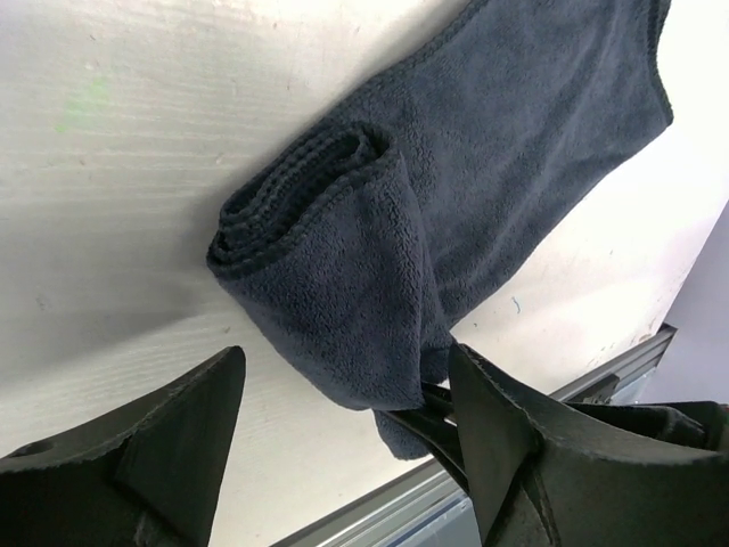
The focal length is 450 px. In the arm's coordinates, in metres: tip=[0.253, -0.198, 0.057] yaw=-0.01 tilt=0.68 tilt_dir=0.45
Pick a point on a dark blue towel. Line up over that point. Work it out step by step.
Dark blue towel: at (411, 202)
Where the gripper would land: (327, 331)
Offset right in the picture ≈ 0.037 m
Offset up in the picture ≈ 0.039 m
Picture right, in the arm's axes = (cos(yaw), sin(yaw)) = (cos(-0.01), sin(-0.01)) = (1.000, -0.010)
Picture up, in the arm's axes = (-sin(yaw), cos(yaw)) = (0.010, 1.000)
Move = offset right · picture right + offset up · picture up = 0.037 · (1.000, -0.010) + 0.039 · (0.010, 1.000) = (0.037, 0.039) m
Goal = tip + move = (0.253, -0.198) + (0.037, 0.039) = (0.290, -0.159) m
Distance to move = √(0.037² + 0.039²) = 0.054 m
Lined up already (within 0.02 m)? 0.054 ≥ 0.02, so no
